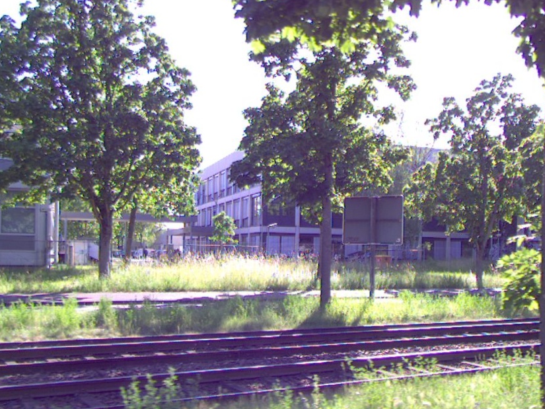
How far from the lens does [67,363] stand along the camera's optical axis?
9335 millimetres

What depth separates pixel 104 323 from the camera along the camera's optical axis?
12991 millimetres

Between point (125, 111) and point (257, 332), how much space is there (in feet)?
41.3

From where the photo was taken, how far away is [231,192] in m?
76.6

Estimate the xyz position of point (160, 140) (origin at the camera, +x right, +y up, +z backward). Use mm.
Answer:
(-4423, 2387, -25654)

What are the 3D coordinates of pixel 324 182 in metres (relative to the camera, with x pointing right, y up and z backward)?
(1.34, 0.52, -17.11)

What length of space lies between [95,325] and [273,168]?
6.37m

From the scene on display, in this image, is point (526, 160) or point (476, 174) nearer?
point (526, 160)

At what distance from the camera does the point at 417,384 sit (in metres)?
6.68

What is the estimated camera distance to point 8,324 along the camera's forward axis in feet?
39.5

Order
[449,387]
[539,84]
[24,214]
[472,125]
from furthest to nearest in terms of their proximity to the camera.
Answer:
[472,125]
[24,214]
[449,387]
[539,84]

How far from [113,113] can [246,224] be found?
46.3 m

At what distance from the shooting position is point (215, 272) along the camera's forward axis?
30777 millimetres

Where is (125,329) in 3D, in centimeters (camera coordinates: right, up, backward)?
(-291, -238, -1264)

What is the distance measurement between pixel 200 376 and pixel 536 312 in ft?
17.1

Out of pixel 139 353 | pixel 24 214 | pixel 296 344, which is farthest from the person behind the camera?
pixel 24 214

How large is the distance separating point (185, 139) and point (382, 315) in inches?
499

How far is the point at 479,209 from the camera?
127 ft

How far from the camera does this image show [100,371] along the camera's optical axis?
28.7ft

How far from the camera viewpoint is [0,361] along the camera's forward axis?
29.2 feet

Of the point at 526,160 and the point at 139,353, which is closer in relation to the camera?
the point at 139,353

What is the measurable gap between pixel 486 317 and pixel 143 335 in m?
9.93

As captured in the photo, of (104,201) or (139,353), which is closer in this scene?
(139,353)
